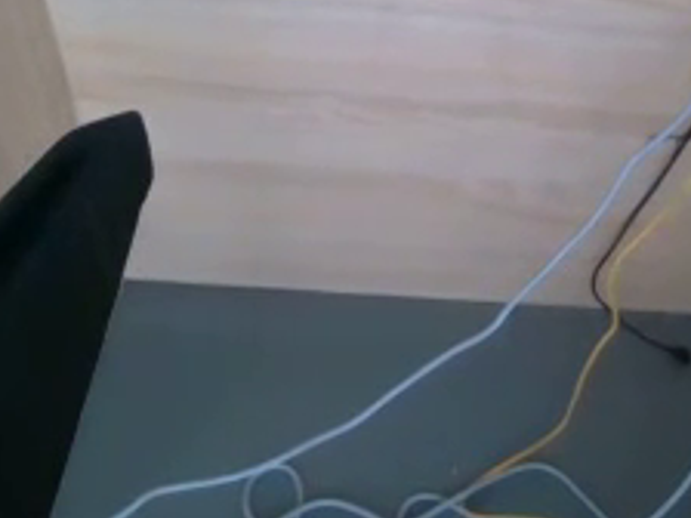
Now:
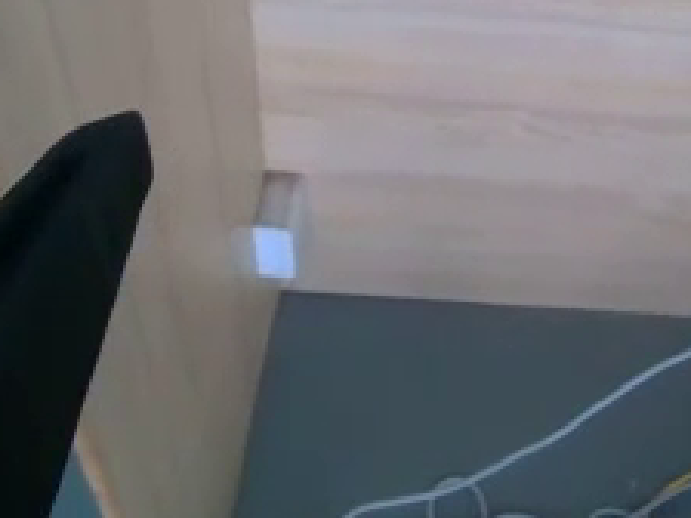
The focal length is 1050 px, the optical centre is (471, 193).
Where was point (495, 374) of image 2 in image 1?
[329, 360]
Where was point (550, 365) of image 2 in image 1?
[385, 351]
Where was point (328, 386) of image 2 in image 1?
[161, 370]
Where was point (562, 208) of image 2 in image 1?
[388, 194]
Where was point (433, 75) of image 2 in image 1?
[235, 59]
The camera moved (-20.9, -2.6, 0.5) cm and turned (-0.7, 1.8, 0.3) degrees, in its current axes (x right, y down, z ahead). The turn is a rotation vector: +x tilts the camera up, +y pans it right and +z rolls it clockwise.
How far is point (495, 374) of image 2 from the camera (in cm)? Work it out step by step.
Match in image 1: (329, 360)
Lens distortion: small
With the camera's turn undone = (329, 360) rotated by (0.7, -1.8, -0.3) degrees = (296, 348)
Shift in x = 296 − 495 = -199 px
Pixels from centre = 296 − 471 = -175 px
Depth = (focal length × move right − pixels from centre × move ahead) ÷ shift = (1050 × (-20.9) − (-175) × 0.5) ÷ (-199) = (-21945 − (-87.5)) ÷ (-199) = -21857.5 ÷ (-199) = 109.8 cm
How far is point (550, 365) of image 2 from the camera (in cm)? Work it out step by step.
Match in image 1: (385, 351)
Lens distortion: small
With the camera's turn undone = (385, 351) rotated by (0.7, -1.8, -0.3) degrees = (353, 339)
Shift in x = 353 − 550 = -197 px
Pixels from centre = 353 − 471 = -118 px
Depth = (focal length × move right − pixels from centre × move ahead) ÷ shift = (1050 × (-20.9) − (-118) × 0.5) ÷ (-197) = (-21945 − (-59)) ÷ (-197) = -21886 ÷ (-197) = 111.1 cm
